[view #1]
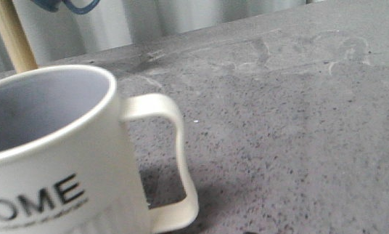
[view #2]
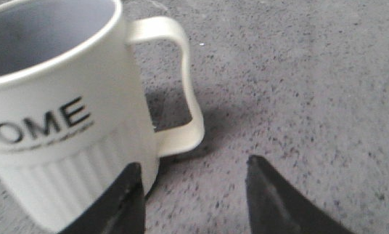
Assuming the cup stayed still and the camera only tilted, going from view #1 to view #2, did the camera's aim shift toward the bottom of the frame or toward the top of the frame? toward the bottom of the frame
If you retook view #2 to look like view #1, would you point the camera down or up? up
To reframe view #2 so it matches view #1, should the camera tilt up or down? up
